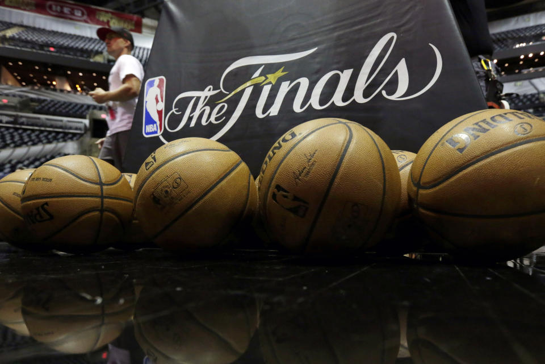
Q1. In this picture, how far from the camera is the spot at 442,69?
A1. In this image, the depth of the spot at 442,69 is roughly 2.89 m.

Q2. In this picture, how far from the camera is the white t-shirt at 114,82?
A2. In this image, the depth of the white t-shirt at 114,82 is roughly 4.39 m.

Q3. In this picture, how far from the camera is the spot at 376,107?
A3. In this image, the depth of the spot at 376,107 is roughly 3.04 m.

Q4. In this picture, how far from the camera is the man walking at 118,92?
A4. In this image, the depth of the man walking at 118,92 is roughly 4.14 m.

Q5. In this picture, how far from the camera is the spot at 274,185?
A5. In this image, the depth of the spot at 274,185 is roughly 2.35 m.

Q6. In this picture, how far from the camera is the spot at 354,242?
A6. In this image, the depth of the spot at 354,242 is roughly 2.33 m.

